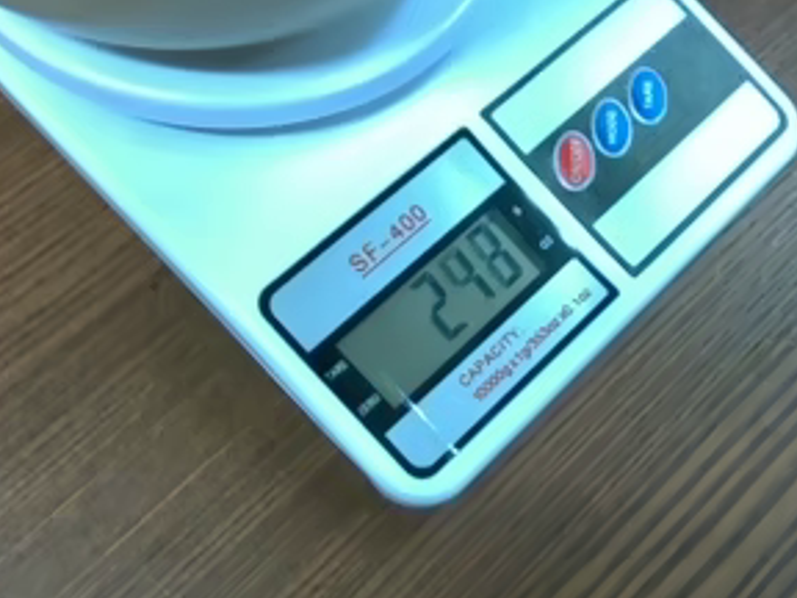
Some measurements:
Direction check: does moving the scale at (x=715, y=156) to the display mean going left or right in the image?
=> Left.
Is the display narrow enough to fit between gripper fingers that open to 4 centimetres?
=> Yes.
Starting at the scale at (x=715, y=156) in the picture, would you move down or up to reach the display?
=> Down.
